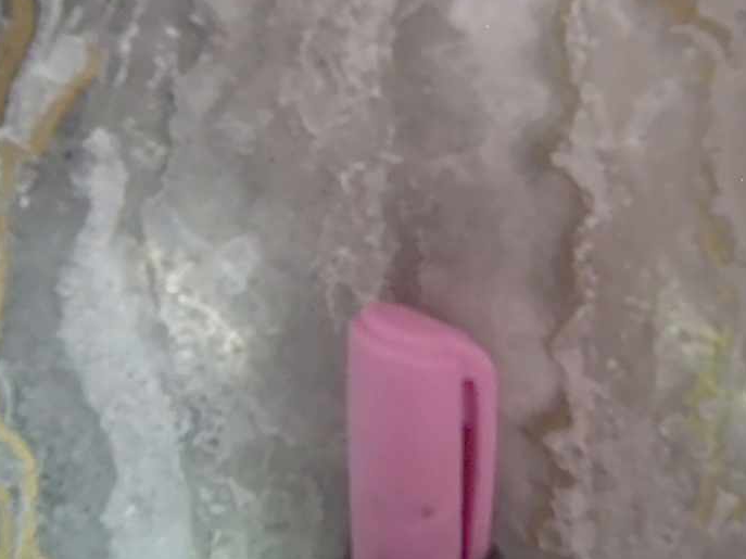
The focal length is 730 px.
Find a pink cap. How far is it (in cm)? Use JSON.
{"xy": [417, 458], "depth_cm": 8.4}
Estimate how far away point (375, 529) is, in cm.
8.6
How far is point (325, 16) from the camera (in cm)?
8.1
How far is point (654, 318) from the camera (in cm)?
8.7
